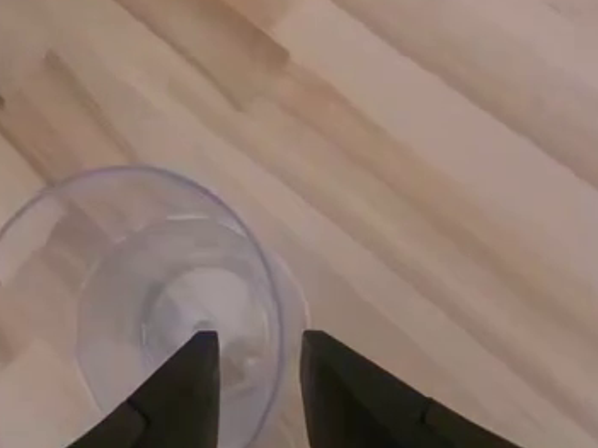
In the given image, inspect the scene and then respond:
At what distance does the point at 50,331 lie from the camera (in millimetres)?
203

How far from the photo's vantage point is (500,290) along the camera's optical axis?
7.55 inches

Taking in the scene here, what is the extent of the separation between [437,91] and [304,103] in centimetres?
4.7

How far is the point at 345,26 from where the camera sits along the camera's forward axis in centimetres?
21.4

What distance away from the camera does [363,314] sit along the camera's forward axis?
195 millimetres

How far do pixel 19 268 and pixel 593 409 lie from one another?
0.21 metres

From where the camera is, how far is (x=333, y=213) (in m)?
0.20

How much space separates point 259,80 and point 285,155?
1.24 inches

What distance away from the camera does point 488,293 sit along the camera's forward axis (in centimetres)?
19.2

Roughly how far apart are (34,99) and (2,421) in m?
0.13

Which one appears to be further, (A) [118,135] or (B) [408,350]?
(A) [118,135]

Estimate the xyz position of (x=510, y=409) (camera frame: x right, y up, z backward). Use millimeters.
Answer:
(67, -60, -185)

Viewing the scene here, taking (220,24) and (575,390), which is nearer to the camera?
(575,390)

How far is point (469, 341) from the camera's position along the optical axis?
190mm

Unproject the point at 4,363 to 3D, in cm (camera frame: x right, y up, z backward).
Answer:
(-11.6, -5.5, -20.2)

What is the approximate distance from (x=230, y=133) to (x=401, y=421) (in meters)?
0.16

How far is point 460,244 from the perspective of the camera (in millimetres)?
196

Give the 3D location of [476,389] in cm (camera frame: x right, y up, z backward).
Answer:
(5.7, -5.4, -18.7)

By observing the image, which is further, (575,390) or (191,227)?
(191,227)

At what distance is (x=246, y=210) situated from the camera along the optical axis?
0.21 meters

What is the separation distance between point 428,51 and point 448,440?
16.9cm
